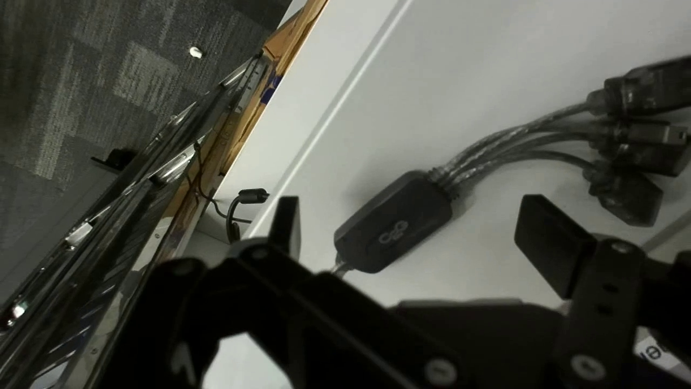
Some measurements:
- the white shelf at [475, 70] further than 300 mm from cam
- no
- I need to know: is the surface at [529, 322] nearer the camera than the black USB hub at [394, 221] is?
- yes
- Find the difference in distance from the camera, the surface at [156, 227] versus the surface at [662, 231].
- 271 mm
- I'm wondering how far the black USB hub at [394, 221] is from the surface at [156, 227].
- 389 mm
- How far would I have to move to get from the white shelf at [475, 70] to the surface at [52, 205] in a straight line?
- 2197 mm
